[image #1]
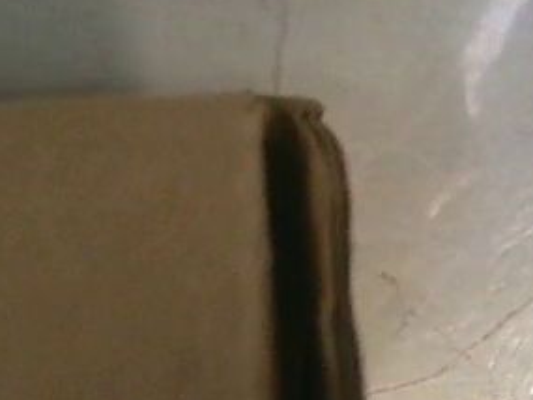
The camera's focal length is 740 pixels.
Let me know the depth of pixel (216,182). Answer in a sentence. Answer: Along the camera's viewing axis, pixel (216,182) is 4.6 cm out.
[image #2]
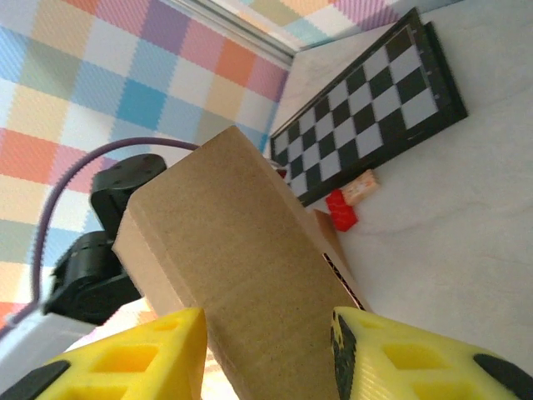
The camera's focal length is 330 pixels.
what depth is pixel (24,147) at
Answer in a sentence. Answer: In camera coordinates, pixel (24,147) has a depth of 63.4 cm.
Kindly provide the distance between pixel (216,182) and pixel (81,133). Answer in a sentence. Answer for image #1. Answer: Pixel (216,182) and pixel (81,133) sit about 0.9 cm from each other.
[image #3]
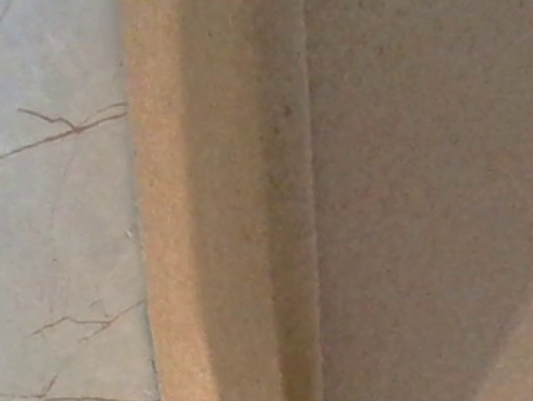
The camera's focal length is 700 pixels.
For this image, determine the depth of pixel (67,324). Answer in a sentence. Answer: In camera coordinates, pixel (67,324) has a depth of 10.3 cm.
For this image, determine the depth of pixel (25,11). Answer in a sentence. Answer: The camera's distance to pixel (25,11) comes out to 9.5 cm.
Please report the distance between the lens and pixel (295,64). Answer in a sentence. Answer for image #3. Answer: Along the camera's viewing axis, pixel (295,64) is 7.5 cm out.
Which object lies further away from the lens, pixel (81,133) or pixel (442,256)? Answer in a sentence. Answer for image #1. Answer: Comparing pixel (442,256) and pixel (81,133), the more distant object is pixel (442,256).
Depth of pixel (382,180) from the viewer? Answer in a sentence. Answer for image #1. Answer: From where the picture was taken, pixel (382,180) is about 6.3 cm away.
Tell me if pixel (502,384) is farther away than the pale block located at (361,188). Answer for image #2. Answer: no
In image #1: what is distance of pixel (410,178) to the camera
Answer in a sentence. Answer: Pixel (410,178) appears at a camera distance of 6.3 cm.
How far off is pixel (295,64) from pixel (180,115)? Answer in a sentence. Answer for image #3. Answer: Pixel (295,64) lies at a distance from pixel (180,115) of about 2.1 cm.
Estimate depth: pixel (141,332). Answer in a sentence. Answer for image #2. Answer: The image puts pixel (141,332) at a depth of 7.5 cm.
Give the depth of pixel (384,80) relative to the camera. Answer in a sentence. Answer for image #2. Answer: Pixel (384,80) is at a depth of 47.2 cm.
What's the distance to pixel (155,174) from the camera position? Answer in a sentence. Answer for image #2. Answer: The estimated depth of pixel (155,174) from the camera is 27.7 cm.
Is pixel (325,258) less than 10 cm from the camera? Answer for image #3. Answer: yes
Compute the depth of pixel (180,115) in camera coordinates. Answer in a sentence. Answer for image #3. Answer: The estimated depth of pixel (180,115) from the camera is 9.0 cm.
